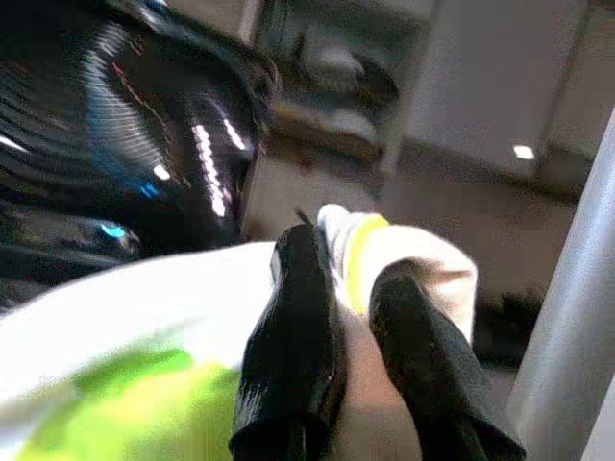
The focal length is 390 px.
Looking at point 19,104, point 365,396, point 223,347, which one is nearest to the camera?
point 365,396

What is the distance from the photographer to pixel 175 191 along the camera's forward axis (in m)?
0.556

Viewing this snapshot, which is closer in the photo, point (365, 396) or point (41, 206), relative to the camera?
point (365, 396)

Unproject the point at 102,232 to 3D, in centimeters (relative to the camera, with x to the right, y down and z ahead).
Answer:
(-28.9, 1.0, 54.4)

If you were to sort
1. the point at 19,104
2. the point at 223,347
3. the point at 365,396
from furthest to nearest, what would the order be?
1. the point at 19,104
2. the point at 223,347
3. the point at 365,396

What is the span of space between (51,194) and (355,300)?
57.4 centimetres

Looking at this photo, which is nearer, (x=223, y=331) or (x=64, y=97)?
(x=223, y=331)

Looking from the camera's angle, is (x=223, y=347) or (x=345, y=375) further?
(x=223, y=347)

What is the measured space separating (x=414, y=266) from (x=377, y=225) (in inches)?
0.47

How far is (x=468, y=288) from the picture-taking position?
8.7 centimetres

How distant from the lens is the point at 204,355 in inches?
3.28

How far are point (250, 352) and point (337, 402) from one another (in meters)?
0.016

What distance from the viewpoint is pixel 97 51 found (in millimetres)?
505

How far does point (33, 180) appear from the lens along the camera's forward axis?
0.511 meters

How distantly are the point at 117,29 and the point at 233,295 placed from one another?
1.821 ft

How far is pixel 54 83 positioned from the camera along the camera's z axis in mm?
491

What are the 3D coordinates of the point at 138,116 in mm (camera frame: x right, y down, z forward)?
(-233, -151, 535)

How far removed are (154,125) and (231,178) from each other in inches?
5.08

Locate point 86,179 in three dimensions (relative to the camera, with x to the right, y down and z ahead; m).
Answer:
(-0.303, -0.064, 0.528)

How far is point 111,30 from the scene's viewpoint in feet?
1.667

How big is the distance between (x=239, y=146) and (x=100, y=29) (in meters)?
0.231

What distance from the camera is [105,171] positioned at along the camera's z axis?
20.94 inches

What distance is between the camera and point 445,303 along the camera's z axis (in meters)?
0.087
